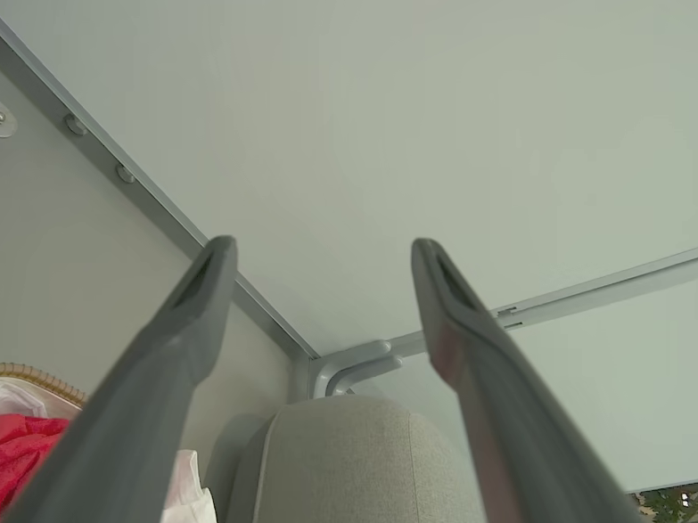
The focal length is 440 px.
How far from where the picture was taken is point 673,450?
1264 mm

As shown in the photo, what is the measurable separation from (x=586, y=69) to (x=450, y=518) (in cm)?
58.7

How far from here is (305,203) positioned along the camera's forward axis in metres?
0.691

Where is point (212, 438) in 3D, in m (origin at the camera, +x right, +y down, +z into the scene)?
(-0.223, 0.291, 0.717)

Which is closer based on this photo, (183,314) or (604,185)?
(183,314)

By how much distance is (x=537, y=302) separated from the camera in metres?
0.858

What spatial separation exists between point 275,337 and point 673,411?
3.224ft

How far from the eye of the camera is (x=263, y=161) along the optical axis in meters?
0.638

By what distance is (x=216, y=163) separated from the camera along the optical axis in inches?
25.16

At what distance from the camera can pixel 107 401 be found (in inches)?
2.49

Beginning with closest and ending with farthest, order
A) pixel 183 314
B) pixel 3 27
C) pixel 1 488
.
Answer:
1. pixel 183 314
2. pixel 1 488
3. pixel 3 27

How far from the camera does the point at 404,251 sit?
76.4cm

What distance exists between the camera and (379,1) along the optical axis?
485mm

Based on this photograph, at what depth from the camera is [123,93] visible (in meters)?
0.557

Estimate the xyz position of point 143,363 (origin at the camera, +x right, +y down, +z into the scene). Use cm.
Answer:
(-3.3, 1.6, 6.8)

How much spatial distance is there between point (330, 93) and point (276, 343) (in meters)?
0.600

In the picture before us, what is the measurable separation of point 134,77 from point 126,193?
23.1cm

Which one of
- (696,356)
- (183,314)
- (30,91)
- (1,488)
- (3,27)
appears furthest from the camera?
(696,356)

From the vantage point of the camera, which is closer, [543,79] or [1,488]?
[1,488]

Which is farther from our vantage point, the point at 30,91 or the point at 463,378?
the point at 30,91

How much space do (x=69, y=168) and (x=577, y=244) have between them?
827 mm

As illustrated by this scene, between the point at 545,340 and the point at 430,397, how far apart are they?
0.305 m

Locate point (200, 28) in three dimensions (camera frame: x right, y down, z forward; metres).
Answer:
(-0.183, -0.291, 0.501)
